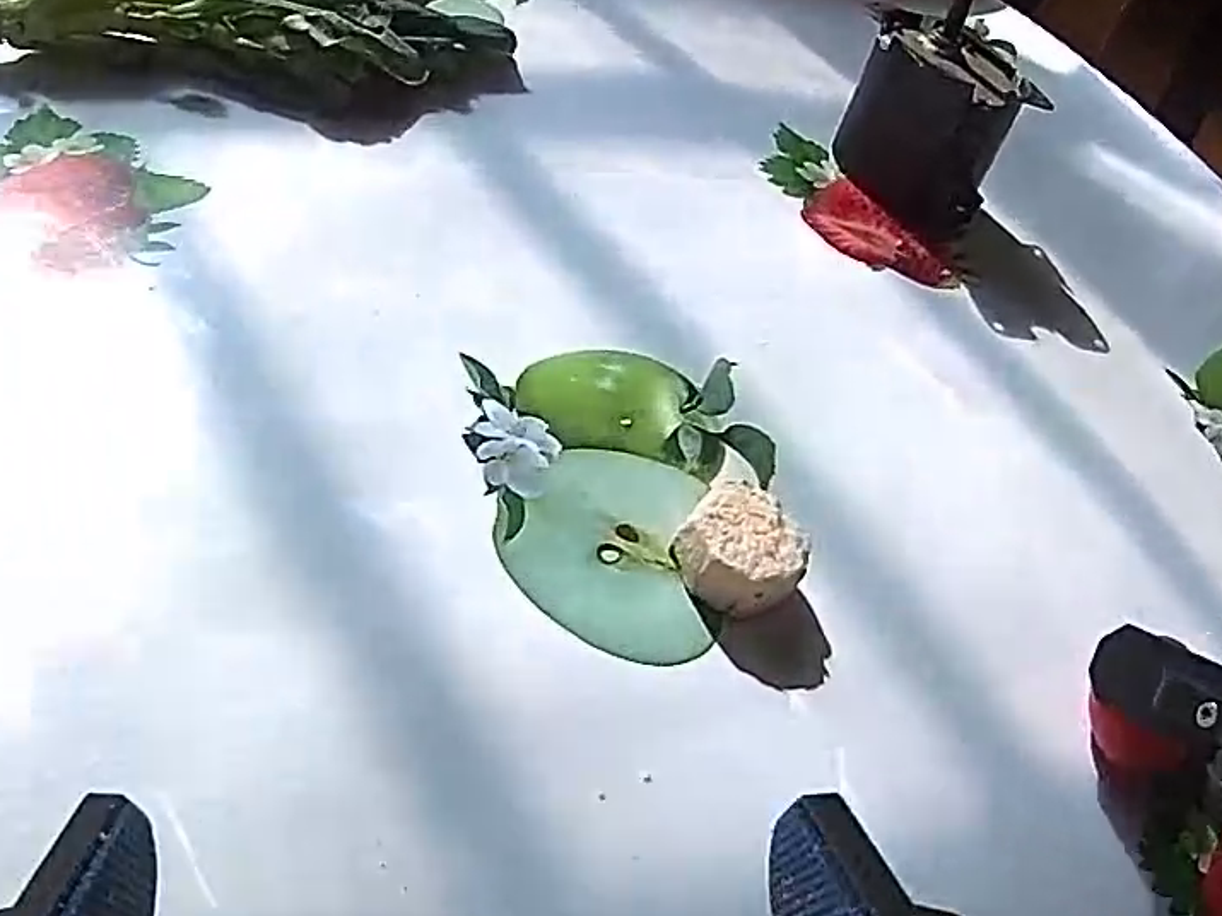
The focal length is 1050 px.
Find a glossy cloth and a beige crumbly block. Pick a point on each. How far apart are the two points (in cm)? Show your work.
Glossy cloth: at (296, 573), depth: about 20.5 cm
Beige crumbly block: at (740, 544), depth: about 21.0 cm
Offset in the image plane: about 9.0 cm
Depth offset = 21.0 - 20.5 = 0.5 cm
Total distance = sqrt(offset in the image plane^2 + depth offset^2) = sqrt(9.0^2 + 0.5^2) = 9.0 cm
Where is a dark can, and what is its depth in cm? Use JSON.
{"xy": [930, 110], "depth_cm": 31.0}
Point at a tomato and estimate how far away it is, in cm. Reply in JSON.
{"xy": [1125, 739], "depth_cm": 19.4}
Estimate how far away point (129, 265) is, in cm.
25.4
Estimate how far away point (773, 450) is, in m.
0.25
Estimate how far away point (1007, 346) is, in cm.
30.1
